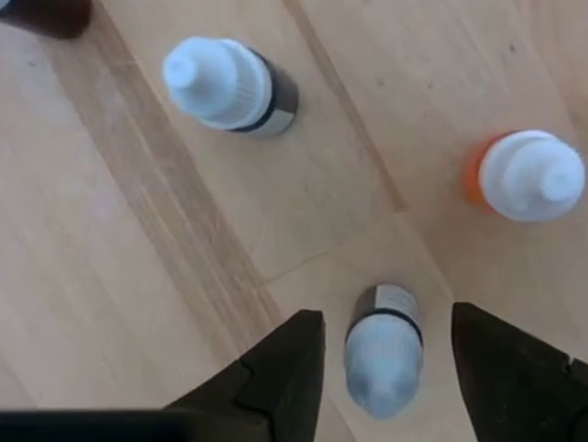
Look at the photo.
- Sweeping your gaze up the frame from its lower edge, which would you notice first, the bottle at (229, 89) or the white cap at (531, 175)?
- The white cap.
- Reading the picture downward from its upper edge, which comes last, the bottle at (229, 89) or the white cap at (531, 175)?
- The white cap.
